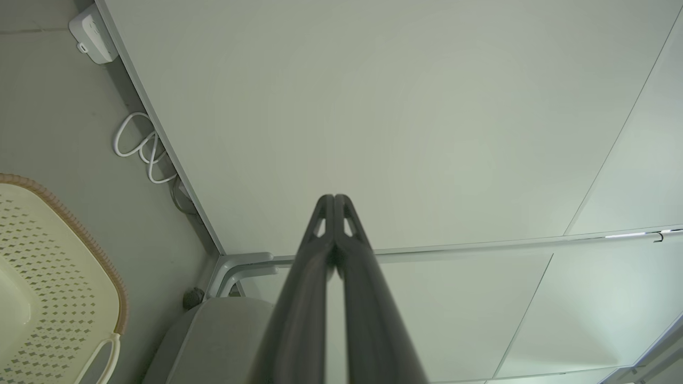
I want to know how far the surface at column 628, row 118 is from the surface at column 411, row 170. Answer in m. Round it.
approximately 0.55 metres
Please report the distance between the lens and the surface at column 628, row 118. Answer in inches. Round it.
approximately 24 inches
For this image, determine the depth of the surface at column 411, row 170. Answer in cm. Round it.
approximately 71 centimetres
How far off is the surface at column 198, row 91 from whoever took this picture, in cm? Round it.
approximately 58 centimetres
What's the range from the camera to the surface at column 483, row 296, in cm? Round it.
approximately 98 centimetres
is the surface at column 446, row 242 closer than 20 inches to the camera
no
